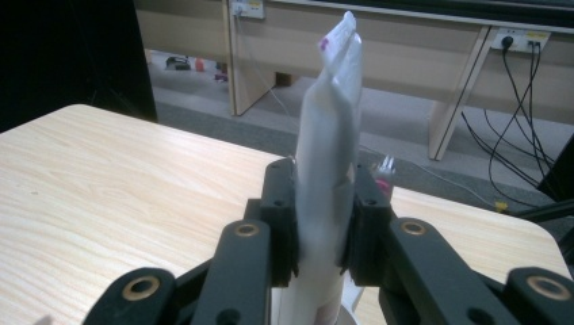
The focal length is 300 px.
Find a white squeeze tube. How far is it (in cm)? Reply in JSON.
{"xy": [307, 301], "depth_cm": 8.8}
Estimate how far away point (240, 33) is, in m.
1.558
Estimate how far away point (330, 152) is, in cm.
6.9
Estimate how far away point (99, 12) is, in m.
1.211
